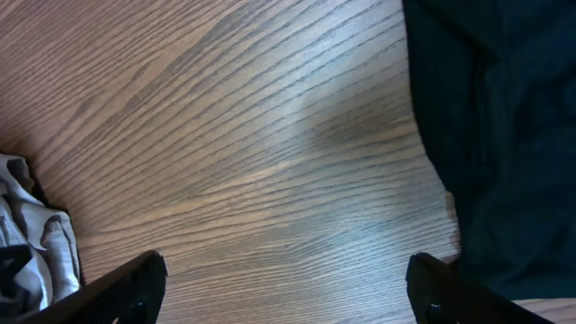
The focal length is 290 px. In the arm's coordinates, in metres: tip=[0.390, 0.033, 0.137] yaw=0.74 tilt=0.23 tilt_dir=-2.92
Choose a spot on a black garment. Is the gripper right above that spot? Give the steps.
Black garment: at (492, 46)
Where the gripper would land: (324, 149)
Gap right in the image ≈ 0.090 m
Gap up in the image ≈ 0.073 m
Image right, in the arm's axes = (cos(yaw), sin(yaw)) = (cos(0.74), sin(0.74)) = (0.738, 0.674)
Image up, in the arm's axes = (-sin(yaw), cos(yaw)) = (-0.674, 0.738)
Move = gap right × image right + gap up × image up = 0.090 × (0.738, 0.674) + 0.073 × (-0.674, 0.738) = (0.017, 0.115) m
Target = tip + move = (0.390, 0.033) + (0.017, 0.115) = (0.407, 0.148) m
Length of the move = √(0.017² + 0.115²) = 0.116 m
Lined up (within 0.02 m)? 0.116 ≥ 0.02, so no
